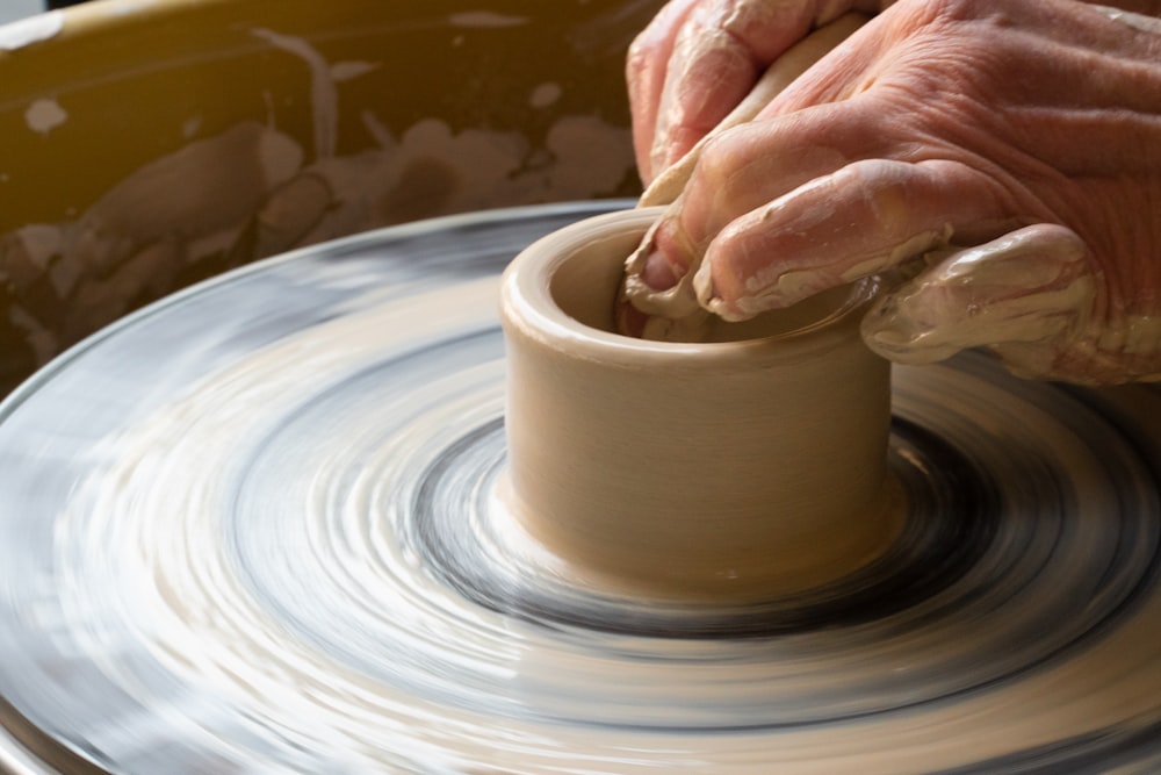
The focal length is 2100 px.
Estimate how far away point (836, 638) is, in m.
0.515
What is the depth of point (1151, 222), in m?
0.542
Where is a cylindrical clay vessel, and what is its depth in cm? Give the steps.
Pixel: (690, 431)
Opposite edges: (509, 344), (895, 529)
Apparent size = √((895 − 509)² + (529 − 344)²) = 428 px
Actual size ≈ 10.8 cm
Depth = focal length × actual size ÷ apparent size = 2100 × 10.8 ÷ 428 = 53.0 cm
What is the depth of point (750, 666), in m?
0.506
